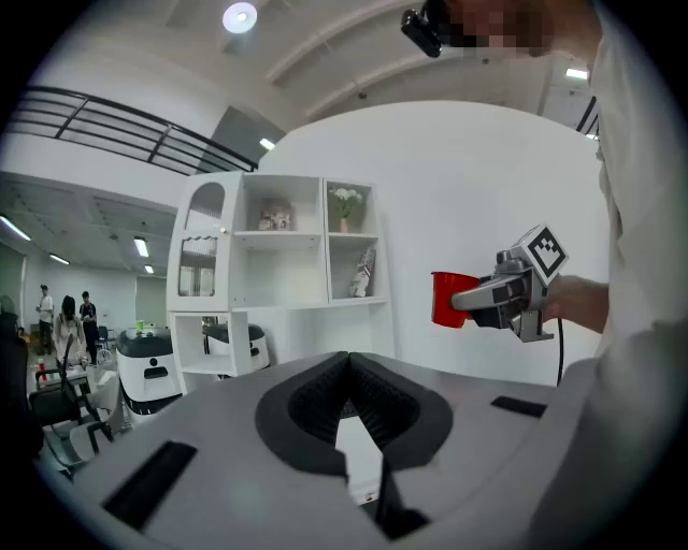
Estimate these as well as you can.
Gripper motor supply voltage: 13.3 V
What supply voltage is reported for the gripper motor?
13.3 V
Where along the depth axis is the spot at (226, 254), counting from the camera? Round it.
0.57 m
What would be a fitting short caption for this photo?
Handheld gripper holding a red object near white shelves
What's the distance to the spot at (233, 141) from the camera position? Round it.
2.12 m
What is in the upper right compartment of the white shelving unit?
It is a vase or pot of white flowers with green leaves.
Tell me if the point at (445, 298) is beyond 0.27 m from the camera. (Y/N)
N
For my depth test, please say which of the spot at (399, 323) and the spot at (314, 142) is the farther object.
the spot at (314, 142)
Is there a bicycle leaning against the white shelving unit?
No, there is no bicycle against the shelving unit.
